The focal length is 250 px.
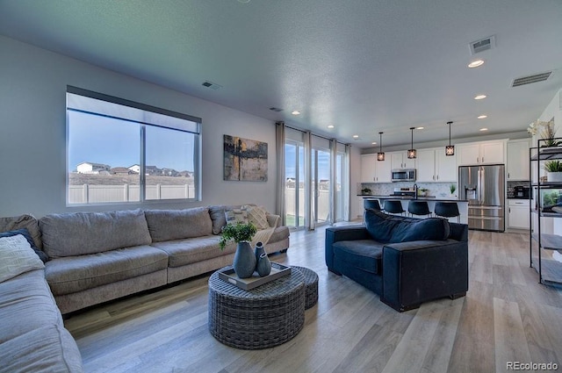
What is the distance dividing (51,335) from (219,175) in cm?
359

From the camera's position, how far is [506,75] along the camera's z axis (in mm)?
3260

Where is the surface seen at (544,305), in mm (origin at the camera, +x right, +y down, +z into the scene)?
(2615, 1184, 2459)

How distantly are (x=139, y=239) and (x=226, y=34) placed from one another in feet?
8.43

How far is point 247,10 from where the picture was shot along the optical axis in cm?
210

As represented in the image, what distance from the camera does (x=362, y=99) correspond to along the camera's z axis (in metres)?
4.23

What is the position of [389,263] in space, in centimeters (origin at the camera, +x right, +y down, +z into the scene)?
(106, 75, 242)

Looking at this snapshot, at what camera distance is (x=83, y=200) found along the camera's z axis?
3205 mm

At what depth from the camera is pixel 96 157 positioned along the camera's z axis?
131 inches

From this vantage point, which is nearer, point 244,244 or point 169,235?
point 244,244

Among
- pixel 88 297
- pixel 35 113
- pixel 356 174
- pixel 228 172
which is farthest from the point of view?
pixel 356 174

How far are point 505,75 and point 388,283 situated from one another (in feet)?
10.4

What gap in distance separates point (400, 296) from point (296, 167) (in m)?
4.56

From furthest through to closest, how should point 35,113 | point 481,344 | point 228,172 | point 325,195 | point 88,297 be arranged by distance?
point 325,195
point 228,172
point 35,113
point 88,297
point 481,344

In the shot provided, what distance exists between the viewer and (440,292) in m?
2.51

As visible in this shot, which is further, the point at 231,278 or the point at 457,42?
the point at 457,42

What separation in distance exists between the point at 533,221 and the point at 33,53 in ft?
29.4

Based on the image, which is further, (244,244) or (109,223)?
(109,223)

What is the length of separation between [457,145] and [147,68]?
784 cm

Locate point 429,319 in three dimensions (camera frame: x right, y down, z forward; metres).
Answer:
(1.33, 1.19, 2.21)

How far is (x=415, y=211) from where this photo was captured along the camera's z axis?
558 centimetres

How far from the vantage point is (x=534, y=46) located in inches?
102

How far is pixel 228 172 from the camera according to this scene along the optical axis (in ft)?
15.6
